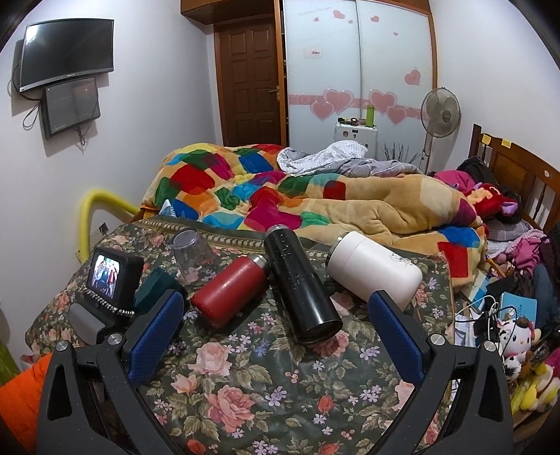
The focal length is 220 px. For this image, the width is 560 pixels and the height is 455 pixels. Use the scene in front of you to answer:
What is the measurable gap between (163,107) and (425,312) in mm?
2200

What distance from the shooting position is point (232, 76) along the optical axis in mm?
2236

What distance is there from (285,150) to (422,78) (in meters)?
1.755

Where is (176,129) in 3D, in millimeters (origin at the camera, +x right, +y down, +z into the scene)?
(-1014, -969, 1836)

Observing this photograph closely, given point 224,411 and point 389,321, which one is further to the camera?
point 224,411

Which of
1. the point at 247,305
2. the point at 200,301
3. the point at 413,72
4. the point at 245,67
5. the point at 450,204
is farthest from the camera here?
the point at 245,67

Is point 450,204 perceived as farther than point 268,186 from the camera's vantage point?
No

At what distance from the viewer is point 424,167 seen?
1652 mm

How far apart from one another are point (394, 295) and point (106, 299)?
0.340m

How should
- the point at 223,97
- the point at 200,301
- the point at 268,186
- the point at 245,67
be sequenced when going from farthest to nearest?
the point at 223,97
the point at 245,67
the point at 268,186
the point at 200,301

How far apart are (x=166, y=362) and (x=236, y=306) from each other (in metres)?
0.137

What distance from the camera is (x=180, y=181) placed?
28.93 inches

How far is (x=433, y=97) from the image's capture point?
1126 mm

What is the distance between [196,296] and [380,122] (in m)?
2.151

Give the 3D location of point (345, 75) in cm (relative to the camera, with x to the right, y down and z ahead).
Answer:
(61.4, -139.8, 159.9)

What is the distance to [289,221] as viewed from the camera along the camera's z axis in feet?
2.162

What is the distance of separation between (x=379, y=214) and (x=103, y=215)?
5.010 feet

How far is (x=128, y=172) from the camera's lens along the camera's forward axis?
1.306m

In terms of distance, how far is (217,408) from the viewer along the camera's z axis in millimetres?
189

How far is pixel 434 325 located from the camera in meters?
0.293

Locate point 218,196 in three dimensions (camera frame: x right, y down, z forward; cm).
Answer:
(-22.5, -11.6, 78.4)

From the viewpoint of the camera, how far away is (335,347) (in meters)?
0.254

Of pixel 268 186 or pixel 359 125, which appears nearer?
pixel 268 186
